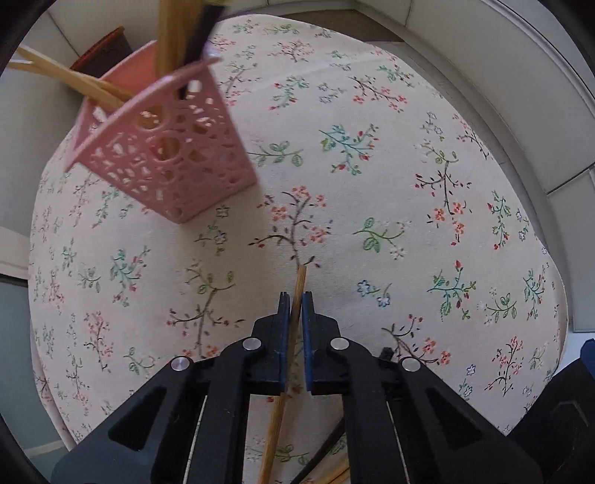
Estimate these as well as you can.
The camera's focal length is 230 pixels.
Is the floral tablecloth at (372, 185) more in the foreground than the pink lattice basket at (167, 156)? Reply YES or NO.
NO.

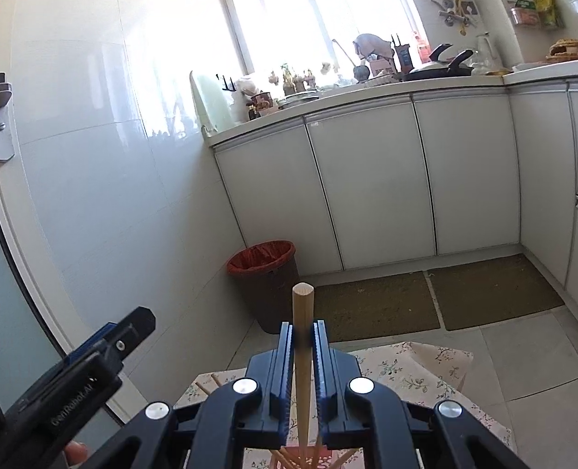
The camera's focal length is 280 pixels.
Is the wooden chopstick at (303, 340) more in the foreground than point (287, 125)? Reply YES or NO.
YES.

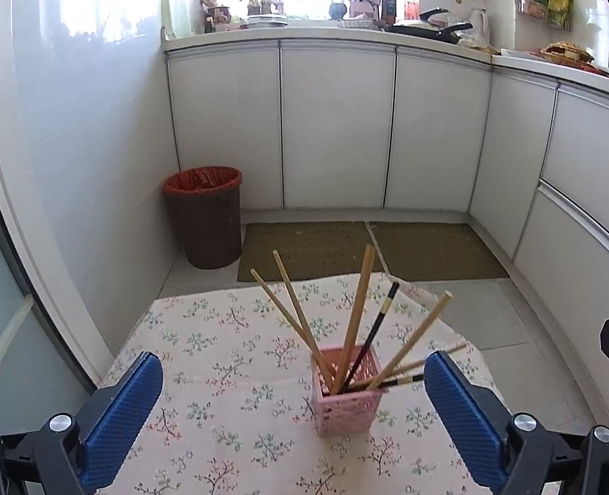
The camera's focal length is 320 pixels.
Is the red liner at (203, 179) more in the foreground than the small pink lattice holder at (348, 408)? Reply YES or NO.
NO.

